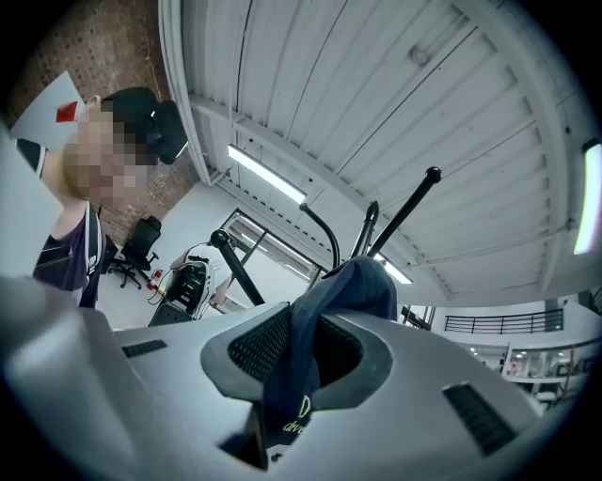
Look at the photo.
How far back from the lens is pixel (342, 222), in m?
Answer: 2.256 m
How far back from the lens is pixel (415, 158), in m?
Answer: 0.943 m
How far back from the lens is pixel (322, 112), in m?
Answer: 1.048 m
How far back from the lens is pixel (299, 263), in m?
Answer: 3.538 m
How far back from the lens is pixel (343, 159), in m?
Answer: 1.368 m
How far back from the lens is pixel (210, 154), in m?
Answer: 2.450 m
